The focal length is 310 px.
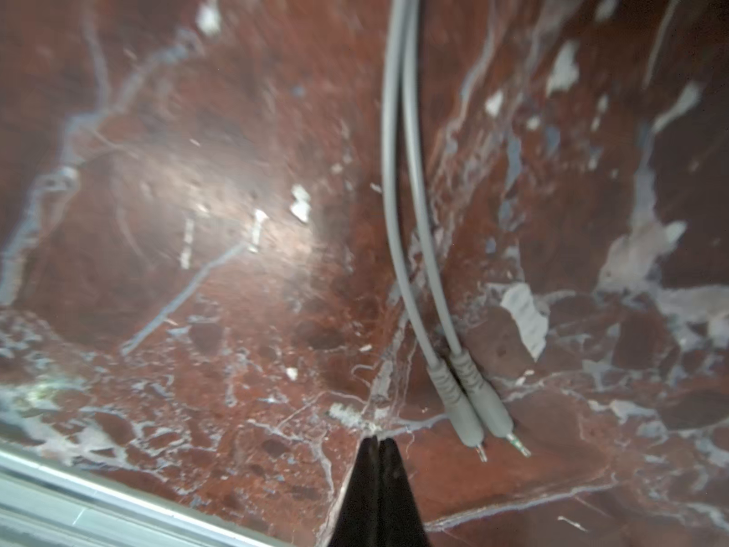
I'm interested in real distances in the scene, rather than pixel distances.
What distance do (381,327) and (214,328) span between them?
0.054 m

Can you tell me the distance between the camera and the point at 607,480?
119 millimetres

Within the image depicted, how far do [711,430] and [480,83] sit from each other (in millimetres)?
139

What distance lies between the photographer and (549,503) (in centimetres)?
12.6

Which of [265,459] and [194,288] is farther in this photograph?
[265,459]

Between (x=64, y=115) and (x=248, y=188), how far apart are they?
46 millimetres

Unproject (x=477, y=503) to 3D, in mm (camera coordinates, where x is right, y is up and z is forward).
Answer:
(48, -92, 129)

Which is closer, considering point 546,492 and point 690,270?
point 690,270

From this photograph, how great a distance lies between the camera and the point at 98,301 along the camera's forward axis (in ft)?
0.331

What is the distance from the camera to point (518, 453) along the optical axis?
0.380ft

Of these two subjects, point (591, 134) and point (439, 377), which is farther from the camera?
point (439, 377)

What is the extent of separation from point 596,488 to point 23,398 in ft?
0.746

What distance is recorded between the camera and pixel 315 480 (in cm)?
13.0

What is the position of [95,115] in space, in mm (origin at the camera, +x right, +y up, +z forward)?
(-66, 37, 78)

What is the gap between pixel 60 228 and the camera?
0.092 meters

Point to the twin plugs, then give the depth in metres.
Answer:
[473,415], 0.108 metres

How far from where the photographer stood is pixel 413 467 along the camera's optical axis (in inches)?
4.82

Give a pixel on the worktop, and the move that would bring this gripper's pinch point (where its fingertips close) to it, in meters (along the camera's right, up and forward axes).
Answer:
[186,190], offset (-0.050, 0.072, -0.010)

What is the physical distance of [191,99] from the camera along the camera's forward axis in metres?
0.075
